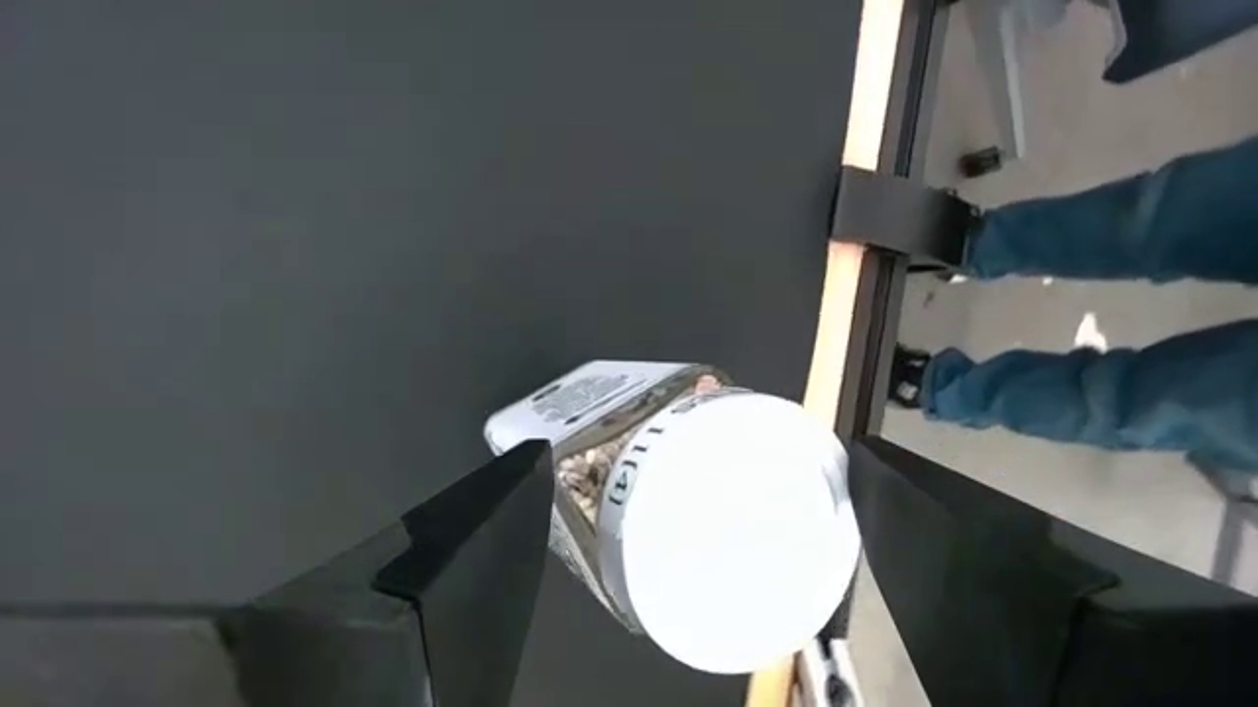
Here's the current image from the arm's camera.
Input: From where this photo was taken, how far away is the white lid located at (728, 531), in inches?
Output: 3.7 inches.
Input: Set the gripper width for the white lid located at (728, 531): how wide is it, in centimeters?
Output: 3.9 centimeters.
